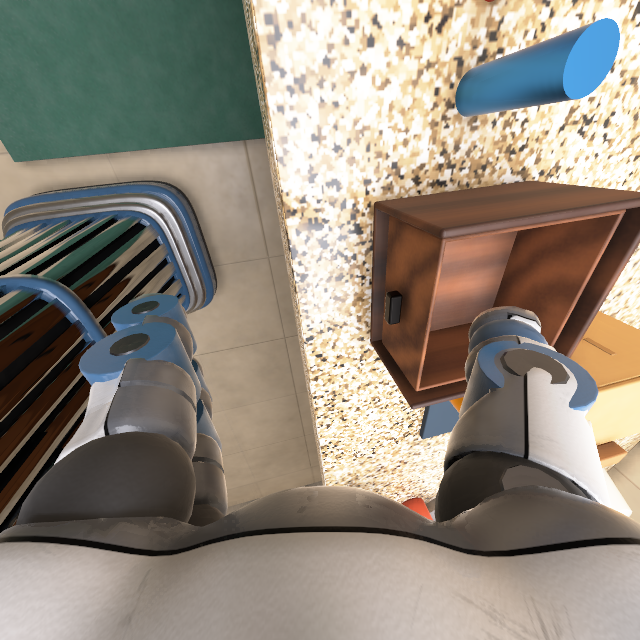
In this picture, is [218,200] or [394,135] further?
[218,200]

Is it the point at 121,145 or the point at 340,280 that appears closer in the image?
the point at 340,280

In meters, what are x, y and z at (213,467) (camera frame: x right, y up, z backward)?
(-0.032, -0.044, -0.077)

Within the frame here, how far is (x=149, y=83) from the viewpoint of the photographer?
0.767 m

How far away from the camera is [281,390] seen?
1.600m

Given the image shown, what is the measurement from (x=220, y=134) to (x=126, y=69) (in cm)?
27.1

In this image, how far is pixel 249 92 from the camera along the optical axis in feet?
2.707

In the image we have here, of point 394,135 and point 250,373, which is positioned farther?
point 250,373

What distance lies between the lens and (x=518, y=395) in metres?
0.062

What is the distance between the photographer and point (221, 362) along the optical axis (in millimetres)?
1391

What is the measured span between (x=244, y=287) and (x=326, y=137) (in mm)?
1082

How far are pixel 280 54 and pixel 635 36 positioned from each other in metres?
0.247

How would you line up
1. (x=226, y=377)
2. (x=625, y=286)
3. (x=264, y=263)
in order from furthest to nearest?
(x=226, y=377), (x=264, y=263), (x=625, y=286)

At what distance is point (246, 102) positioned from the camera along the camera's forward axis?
2.743 feet

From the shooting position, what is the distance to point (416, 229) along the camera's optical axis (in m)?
0.164

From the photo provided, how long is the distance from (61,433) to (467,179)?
24.97 inches

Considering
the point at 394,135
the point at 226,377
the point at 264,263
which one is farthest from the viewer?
the point at 226,377

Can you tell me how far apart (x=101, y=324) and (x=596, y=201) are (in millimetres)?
747

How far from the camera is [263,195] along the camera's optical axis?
3.323 feet

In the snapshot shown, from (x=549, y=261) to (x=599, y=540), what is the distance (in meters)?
0.239

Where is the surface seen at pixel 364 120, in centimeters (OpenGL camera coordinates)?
(2.9, 13.2, -17.2)

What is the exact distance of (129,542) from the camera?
35 millimetres

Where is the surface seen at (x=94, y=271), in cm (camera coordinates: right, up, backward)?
(-46.8, 10.1, -54.0)
